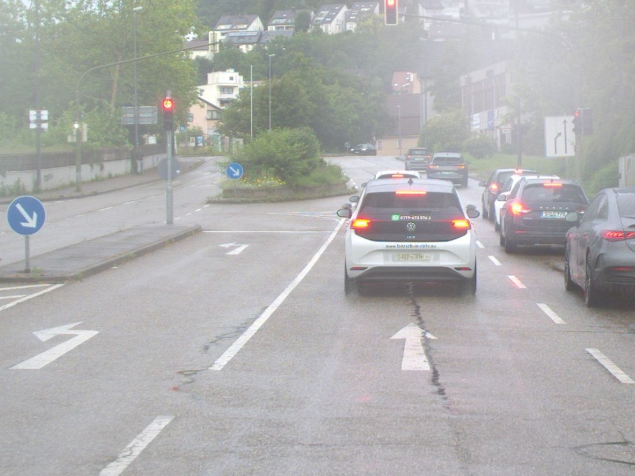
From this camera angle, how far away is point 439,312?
2178cm

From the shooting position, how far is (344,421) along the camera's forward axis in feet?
39.9

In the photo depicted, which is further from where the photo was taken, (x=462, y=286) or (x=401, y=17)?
(x=401, y=17)

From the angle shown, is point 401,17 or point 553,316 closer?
point 553,316

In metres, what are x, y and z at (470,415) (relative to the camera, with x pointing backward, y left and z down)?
(-12.45, -1.04, 1.19)

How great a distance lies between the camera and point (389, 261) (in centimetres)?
2367

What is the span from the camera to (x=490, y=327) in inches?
772

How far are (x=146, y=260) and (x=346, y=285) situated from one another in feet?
22.2

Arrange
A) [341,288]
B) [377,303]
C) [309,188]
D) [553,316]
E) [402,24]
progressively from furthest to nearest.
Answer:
[309,188] → [402,24] → [341,288] → [377,303] → [553,316]

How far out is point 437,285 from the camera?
23.6 m

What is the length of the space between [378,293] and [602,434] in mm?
12685

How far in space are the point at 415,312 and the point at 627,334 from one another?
3.47 metres

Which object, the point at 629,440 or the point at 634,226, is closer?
the point at 629,440

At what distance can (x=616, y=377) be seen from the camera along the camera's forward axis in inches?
587

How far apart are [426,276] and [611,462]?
13464 millimetres

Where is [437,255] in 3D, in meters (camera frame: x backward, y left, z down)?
(-23.54, -1.53, 0.22)

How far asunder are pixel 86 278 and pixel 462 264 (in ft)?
20.9

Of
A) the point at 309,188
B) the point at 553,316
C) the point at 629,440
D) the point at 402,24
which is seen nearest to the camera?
the point at 629,440

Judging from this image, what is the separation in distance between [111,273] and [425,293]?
6.94 m

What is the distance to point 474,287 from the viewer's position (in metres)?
23.6

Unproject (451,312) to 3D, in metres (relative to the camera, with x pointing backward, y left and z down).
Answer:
(-21.84, -1.60, 0.87)

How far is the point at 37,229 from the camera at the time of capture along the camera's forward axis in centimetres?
2754

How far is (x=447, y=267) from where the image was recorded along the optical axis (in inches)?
929
